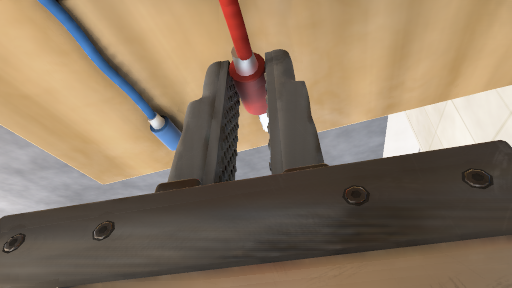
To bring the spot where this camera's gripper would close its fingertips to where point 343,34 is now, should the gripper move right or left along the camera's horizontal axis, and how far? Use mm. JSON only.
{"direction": "right", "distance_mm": 56}

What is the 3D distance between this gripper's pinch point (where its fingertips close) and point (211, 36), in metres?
0.059

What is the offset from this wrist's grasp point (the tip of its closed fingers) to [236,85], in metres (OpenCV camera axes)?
(-0.006, 0.006, -0.010)

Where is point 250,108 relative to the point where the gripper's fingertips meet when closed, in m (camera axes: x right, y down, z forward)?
(-0.001, 0.015, 0.005)

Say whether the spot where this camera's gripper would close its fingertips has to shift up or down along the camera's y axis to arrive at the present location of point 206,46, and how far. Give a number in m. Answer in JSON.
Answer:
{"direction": "up", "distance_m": 0.028}

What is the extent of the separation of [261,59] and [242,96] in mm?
19

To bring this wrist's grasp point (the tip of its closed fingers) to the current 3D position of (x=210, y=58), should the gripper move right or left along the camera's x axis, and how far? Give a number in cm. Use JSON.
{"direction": "left", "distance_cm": 2.7}

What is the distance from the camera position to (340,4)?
0.606 ft

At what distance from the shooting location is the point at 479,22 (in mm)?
208

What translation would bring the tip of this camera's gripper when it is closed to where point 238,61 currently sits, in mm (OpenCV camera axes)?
(-5, -1, -21)

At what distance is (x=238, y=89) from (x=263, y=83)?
11mm

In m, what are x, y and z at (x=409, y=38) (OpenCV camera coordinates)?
(0.100, -0.068, 0.212)

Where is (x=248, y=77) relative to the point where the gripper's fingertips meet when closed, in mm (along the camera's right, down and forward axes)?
(-1, 4, -15)

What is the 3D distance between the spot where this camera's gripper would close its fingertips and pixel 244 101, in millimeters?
12

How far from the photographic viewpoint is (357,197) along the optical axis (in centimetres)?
5.9

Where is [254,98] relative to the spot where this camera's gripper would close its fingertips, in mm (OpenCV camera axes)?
(1, 11, -4)

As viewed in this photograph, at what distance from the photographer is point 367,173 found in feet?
0.207

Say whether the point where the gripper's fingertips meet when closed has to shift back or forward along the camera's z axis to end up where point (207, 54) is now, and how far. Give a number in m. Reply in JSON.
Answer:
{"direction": "forward", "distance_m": 0.055}

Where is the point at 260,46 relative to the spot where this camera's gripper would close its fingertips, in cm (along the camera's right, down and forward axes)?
(0.5, -2.9, 5.4)

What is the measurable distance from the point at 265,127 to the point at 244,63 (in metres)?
0.058
